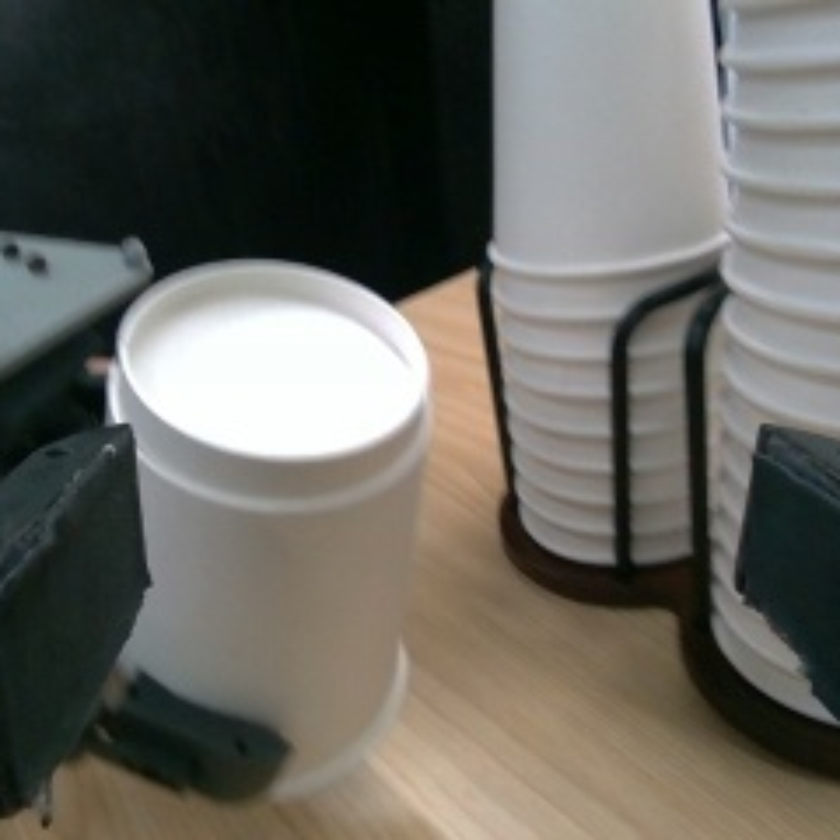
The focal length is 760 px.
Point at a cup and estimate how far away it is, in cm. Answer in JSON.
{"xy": [271, 509], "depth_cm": 13.5}
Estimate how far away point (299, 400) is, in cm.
14.7
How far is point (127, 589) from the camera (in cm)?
9.0
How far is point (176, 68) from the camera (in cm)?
115.2
